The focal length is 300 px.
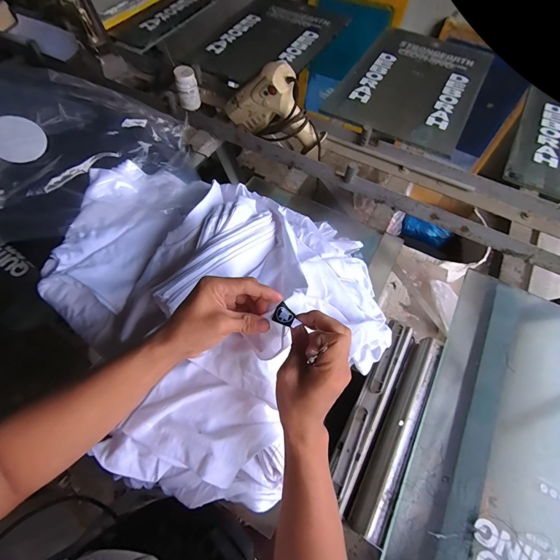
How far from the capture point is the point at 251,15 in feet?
3.957

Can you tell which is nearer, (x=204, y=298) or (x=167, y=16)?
(x=204, y=298)

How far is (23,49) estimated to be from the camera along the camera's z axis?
1.013 meters

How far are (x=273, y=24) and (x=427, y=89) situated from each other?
2.271 feet

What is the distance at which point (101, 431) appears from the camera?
335mm

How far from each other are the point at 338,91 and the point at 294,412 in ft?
3.252

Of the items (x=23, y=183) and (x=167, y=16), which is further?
(x=167, y=16)

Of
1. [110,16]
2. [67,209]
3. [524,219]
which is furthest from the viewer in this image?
[110,16]

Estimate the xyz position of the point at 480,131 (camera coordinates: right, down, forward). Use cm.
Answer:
(113.1, -84.0, 169.0)

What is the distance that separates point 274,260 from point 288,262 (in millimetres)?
28

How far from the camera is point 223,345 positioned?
0.404 metres

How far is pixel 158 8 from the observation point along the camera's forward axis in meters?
1.225

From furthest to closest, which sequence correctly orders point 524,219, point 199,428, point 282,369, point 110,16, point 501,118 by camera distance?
point 501,118, point 110,16, point 524,219, point 199,428, point 282,369

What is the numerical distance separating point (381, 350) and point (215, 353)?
28.0cm

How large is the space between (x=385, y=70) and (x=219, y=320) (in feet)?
3.683

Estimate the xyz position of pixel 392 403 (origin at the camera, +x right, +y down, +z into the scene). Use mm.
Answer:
(376, 411, 1001)

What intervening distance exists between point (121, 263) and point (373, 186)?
1.904 feet

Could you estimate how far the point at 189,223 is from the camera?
19.71 inches

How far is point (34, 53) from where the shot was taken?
1013 mm

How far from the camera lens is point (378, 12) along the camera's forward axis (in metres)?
1.634

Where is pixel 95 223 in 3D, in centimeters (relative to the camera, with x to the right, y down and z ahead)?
(-34.0, -10.4, 55.2)

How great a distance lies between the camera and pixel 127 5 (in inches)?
46.69
